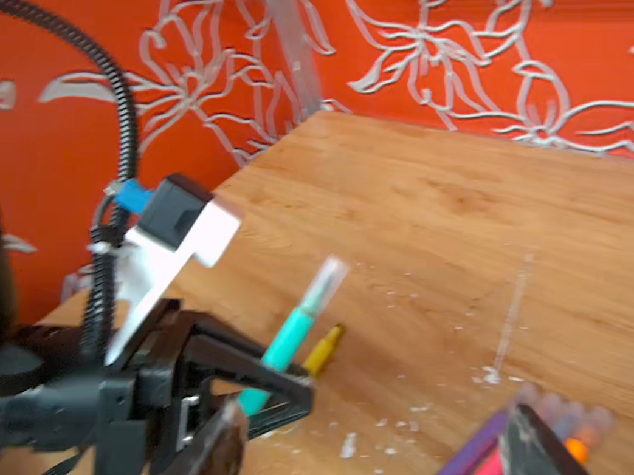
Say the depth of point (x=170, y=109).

around 72.5 cm

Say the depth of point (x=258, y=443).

around 40.4 cm

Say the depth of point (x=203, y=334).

around 25.8 cm

